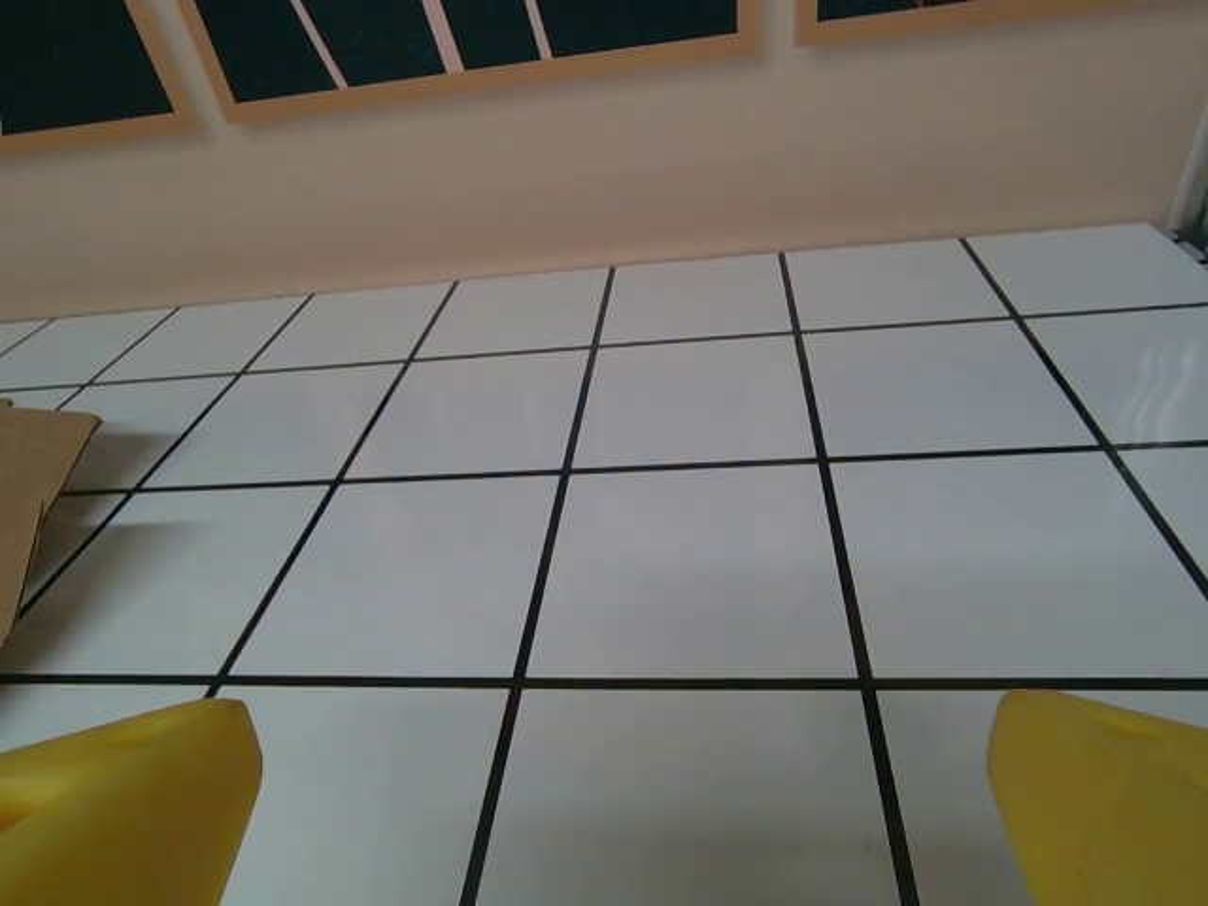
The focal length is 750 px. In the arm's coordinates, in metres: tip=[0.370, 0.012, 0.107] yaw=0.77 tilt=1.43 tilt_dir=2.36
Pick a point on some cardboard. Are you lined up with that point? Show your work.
Cardboard: pixel (44, 442)
Going straight down, the gripper lands: below the image
Gap right in the image ≈ -0.251 m
Gap up in the image ≈ 0.208 m
Image right, in the arm's axes = (cos(yaw), sin(yaw)) = (cos(0.77), sin(0.77)) = (0.718, 0.696)
Image up, in the arm's axes = (-sin(yaw), cos(yaw)) = (-0.696, 0.718)
Move = gap right × image right + gap up × image up = -0.251 × (0.718, 0.696) + 0.208 × (-0.696, 0.718) = (-0.325, -0.025) m
New position = tip + move = (0.370, 0.012) + (-0.325, -0.025) = (0.045, -0.013) m
Length of the move = √((-0.325)² + (-0.025)²) = 0.326 m
Lined up (within 0.02 m)? 0.326 ≥ 0.02, so no
